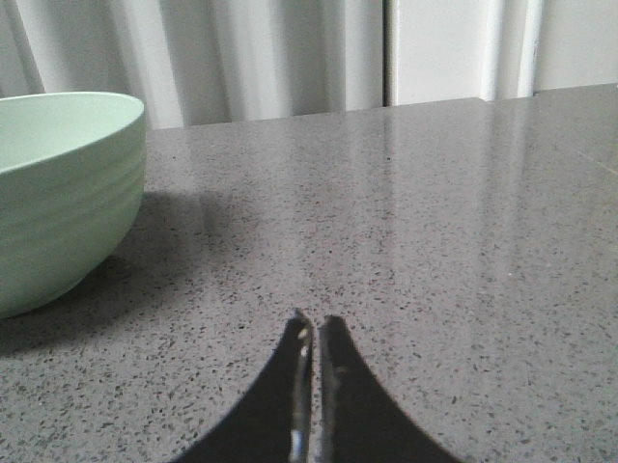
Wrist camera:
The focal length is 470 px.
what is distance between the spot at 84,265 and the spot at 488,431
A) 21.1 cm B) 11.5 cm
A) 21.1 cm
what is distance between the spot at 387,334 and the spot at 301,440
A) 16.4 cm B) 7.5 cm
A) 16.4 cm
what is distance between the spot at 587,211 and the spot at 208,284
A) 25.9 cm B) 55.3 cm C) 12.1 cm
A) 25.9 cm
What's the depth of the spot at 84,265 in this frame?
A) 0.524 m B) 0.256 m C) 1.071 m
B) 0.256 m
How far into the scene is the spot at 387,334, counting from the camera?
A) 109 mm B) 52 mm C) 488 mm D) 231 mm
D) 231 mm
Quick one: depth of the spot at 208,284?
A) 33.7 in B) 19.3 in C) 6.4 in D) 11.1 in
D) 11.1 in
